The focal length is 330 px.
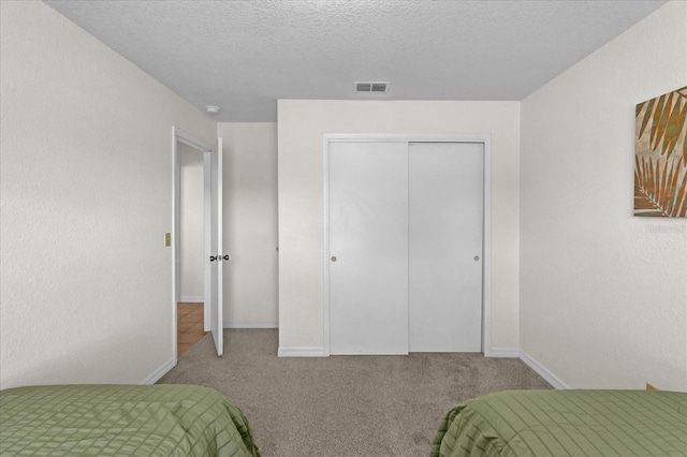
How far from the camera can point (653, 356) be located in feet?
5.77

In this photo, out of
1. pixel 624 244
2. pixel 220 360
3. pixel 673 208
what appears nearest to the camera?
pixel 673 208

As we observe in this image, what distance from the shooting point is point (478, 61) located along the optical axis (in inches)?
92.2

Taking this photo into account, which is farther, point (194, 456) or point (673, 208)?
point (673, 208)

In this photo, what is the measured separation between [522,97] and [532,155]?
22.3 inches

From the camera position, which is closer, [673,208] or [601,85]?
[673,208]

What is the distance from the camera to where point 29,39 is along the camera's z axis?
1.64 m

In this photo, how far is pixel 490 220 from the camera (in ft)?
10.4

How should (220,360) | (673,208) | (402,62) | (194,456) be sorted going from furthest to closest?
(220,360) → (402,62) → (673,208) → (194,456)

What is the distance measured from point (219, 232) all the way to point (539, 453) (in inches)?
110

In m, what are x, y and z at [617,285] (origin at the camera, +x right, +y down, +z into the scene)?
(1.66, 0.35, 2.00)

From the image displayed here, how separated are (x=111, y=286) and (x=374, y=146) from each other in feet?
7.86

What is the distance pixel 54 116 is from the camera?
5.81 feet

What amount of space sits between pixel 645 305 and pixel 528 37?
169cm

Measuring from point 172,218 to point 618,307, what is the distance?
3354mm

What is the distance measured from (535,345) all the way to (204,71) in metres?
3.53

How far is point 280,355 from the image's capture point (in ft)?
10.3

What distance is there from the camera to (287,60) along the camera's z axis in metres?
2.32

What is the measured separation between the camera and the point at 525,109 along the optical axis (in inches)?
119

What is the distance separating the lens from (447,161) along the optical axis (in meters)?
3.21

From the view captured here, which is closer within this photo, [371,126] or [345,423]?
[345,423]

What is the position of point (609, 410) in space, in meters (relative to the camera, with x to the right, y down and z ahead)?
(0.98, 0.67, 1.21)

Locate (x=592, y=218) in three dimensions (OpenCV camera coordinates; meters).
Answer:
(1.66, -0.07, 2.20)
